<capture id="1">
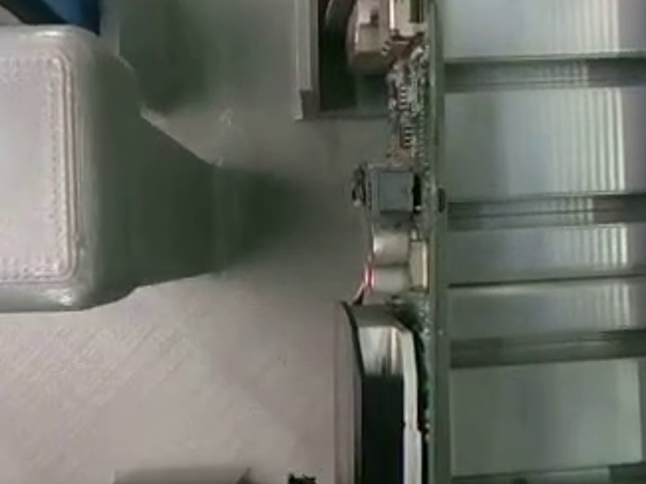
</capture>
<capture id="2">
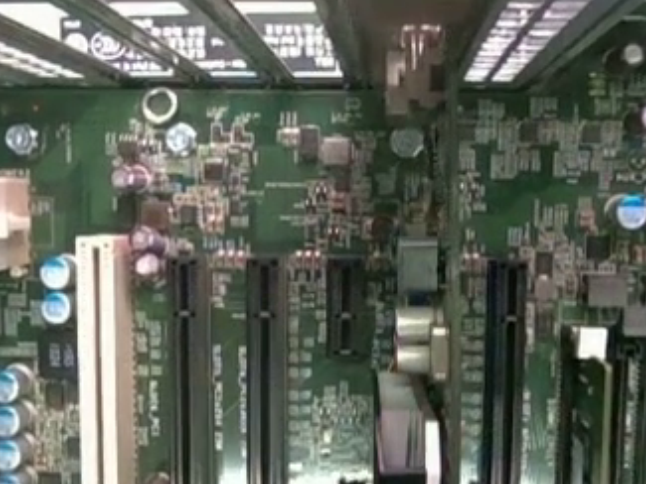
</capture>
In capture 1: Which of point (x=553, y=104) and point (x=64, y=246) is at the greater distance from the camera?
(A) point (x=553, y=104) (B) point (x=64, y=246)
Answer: (A) point (x=553, y=104)
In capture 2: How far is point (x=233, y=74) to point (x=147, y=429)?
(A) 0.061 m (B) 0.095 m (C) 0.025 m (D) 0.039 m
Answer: (B) 0.095 m
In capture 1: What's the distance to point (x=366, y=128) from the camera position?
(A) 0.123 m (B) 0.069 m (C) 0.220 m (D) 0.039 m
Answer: (C) 0.220 m
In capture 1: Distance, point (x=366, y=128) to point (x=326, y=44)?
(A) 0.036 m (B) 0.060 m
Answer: (A) 0.036 m
